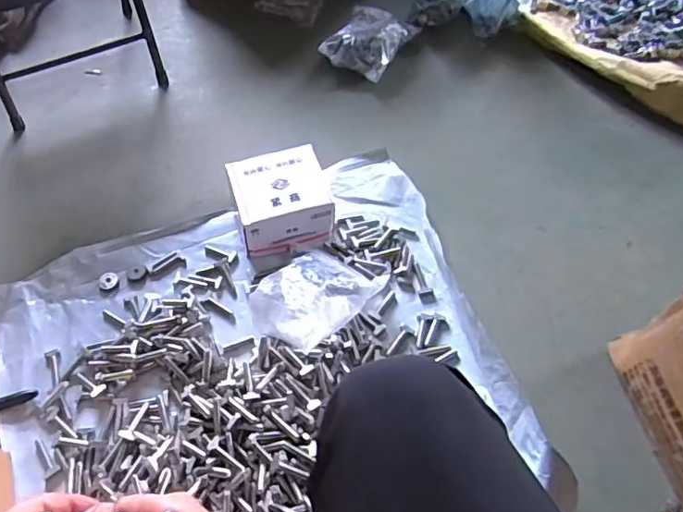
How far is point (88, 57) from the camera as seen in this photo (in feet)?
3.518

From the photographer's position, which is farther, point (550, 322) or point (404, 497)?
point (550, 322)

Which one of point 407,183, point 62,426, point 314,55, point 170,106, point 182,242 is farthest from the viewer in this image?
point 314,55

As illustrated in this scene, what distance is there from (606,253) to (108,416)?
2.549ft

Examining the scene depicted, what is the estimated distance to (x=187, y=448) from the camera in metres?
0.658

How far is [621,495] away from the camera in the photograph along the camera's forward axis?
0.686 m

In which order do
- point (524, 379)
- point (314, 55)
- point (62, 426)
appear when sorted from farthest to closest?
1. point (314, 55)
2. point (524, 379)
3. point (62, 426)

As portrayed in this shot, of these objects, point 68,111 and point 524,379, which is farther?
point 68,111

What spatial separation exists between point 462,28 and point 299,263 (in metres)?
0.822

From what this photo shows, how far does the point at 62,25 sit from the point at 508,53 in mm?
1046

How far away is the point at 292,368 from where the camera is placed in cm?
71.1

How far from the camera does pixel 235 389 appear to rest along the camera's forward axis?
2.277 ft

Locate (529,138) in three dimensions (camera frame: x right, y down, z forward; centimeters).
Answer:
(32.9, -21.5, 100.3)

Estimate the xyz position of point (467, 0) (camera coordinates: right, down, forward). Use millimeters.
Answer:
(265, -554, 1161)

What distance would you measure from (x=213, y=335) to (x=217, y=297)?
6.2cm

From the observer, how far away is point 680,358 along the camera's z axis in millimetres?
654

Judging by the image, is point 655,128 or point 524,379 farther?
point 655,128

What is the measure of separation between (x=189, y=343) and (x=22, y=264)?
327 mm

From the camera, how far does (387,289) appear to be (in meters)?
0.814

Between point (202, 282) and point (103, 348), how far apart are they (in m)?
0.173

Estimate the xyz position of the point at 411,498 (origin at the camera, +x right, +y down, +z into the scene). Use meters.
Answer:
(0.042, 0.157, 0.367)

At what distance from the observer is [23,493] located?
634 millimetres

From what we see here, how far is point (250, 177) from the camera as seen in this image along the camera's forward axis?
0.811 meters
